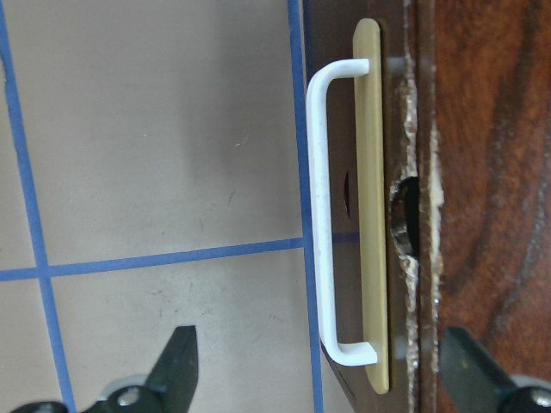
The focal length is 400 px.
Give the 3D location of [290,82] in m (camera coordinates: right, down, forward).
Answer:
(0.007, -0.108, 0.354)

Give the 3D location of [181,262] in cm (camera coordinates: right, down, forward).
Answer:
(-9.3, 5.3, 37.1)

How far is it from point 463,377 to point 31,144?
1.167ft

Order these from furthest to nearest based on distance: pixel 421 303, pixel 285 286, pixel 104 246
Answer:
pixel 285 286 > pixel 104 246 > pixel 421 303

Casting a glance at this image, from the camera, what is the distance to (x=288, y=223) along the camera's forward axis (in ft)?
1.241

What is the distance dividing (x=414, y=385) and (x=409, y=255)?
66mm

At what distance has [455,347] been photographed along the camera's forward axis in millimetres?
129

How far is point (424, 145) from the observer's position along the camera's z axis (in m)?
0.171

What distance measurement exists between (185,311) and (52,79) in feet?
0.760

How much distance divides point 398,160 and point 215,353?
11.42 inches

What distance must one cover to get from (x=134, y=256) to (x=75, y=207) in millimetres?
66

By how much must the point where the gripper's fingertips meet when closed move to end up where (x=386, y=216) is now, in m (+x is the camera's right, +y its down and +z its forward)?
(0.040, -0.033, 0.042)

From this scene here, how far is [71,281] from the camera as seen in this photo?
1.179 feet

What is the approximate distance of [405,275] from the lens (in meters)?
0.191

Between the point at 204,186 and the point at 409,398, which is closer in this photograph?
the point at 409,398

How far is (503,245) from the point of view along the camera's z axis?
0.612 feet

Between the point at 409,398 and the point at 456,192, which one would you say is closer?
the point at 456,192

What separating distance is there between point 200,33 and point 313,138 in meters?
0.197

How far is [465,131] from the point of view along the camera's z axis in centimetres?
17.3

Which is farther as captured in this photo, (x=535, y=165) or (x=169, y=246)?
(x=169, y=246)

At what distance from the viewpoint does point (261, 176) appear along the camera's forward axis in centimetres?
36.7

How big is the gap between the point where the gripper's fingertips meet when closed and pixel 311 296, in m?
0.241

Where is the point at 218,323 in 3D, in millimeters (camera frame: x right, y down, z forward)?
(-62, 113, 387)

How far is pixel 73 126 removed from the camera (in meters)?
0.339

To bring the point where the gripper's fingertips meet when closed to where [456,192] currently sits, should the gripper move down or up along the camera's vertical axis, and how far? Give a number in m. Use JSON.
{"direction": "up", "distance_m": 0.044}

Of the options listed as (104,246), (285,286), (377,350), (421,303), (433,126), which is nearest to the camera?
(433,126)

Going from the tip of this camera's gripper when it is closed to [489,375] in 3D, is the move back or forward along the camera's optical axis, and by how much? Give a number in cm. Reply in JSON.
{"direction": "back", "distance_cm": 5.1}
